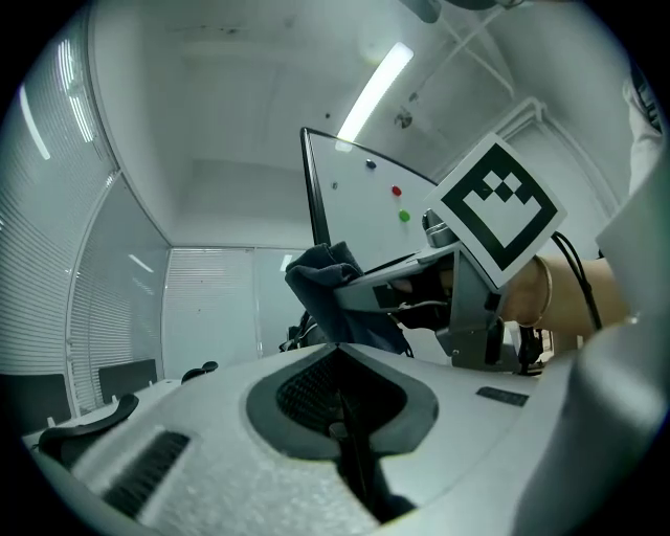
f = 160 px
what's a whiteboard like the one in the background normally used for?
It's used for writing or drawing notes with dry-erase markers.
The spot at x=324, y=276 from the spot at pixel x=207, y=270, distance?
Approx. 2.21 m
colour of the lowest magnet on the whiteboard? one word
Green
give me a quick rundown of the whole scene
It's an indoor office-type room seen through a fisheye lens, with glass partitions and blinds on the left and a lit ceiling light overhead. A person's arm is by a handheld device with a square black-and-white marker on it, and dark fabric hangs at the device's front. A board with small round magnets stands behind, and a white surface with a dark opening fills the foreground.
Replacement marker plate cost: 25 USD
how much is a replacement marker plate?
A replacement marker plate costs 25 USD.
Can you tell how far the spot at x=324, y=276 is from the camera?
Approx. 0.15 m
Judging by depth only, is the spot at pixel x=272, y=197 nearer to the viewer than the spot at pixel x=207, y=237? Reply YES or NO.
NO
